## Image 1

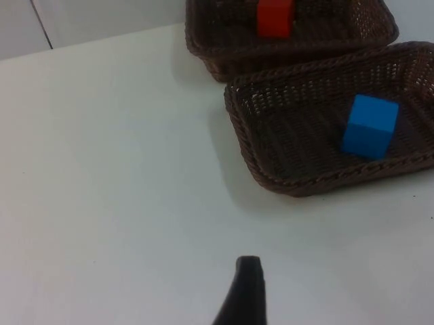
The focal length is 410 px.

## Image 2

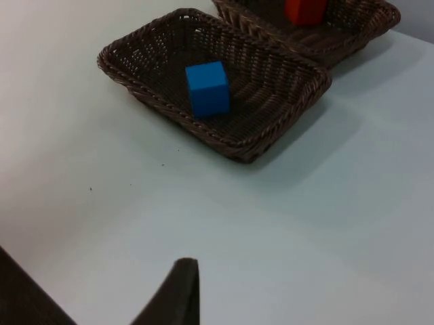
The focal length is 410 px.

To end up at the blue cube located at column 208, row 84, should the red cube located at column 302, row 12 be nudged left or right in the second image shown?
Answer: left
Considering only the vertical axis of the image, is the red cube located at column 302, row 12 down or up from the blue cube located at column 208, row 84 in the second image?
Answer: up
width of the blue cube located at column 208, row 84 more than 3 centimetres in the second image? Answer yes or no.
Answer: Yes.
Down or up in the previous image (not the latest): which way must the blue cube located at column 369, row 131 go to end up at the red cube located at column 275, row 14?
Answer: up
